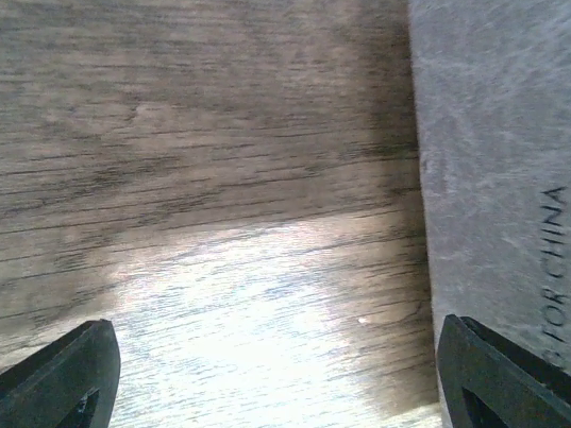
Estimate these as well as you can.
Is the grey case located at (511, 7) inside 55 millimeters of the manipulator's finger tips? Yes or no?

no

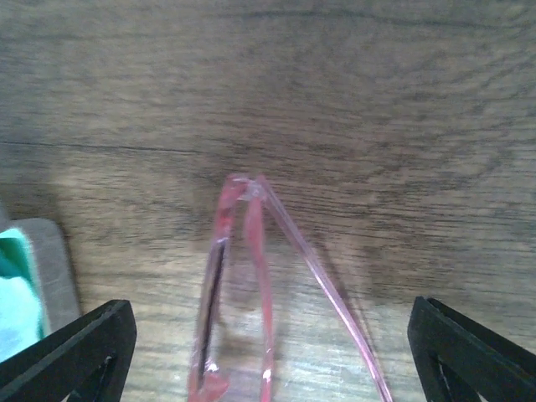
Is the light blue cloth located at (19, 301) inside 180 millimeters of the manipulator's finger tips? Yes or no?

yes

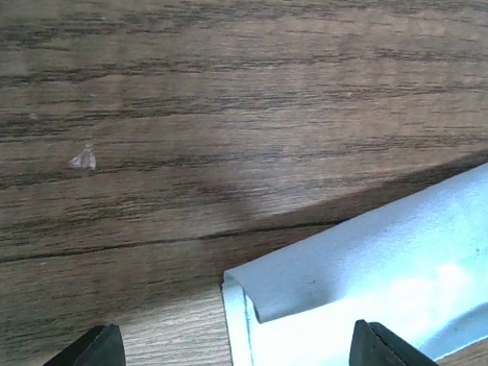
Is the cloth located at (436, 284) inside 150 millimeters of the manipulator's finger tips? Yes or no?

yes

